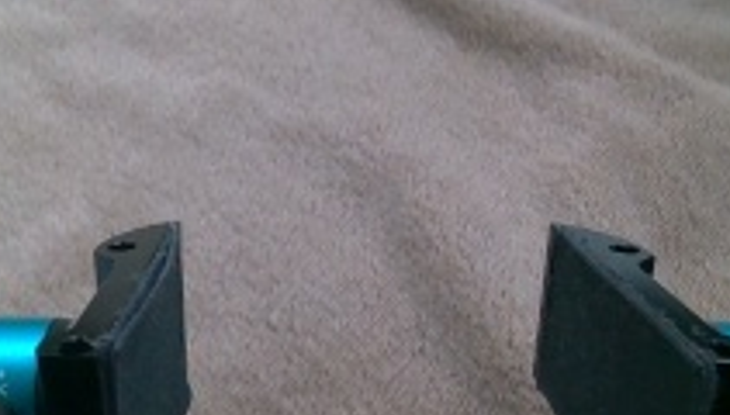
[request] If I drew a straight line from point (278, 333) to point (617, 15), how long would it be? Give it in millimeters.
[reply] 187
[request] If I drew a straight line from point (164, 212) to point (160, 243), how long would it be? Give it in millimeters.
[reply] 100
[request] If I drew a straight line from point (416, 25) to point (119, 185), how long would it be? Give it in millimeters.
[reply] 117
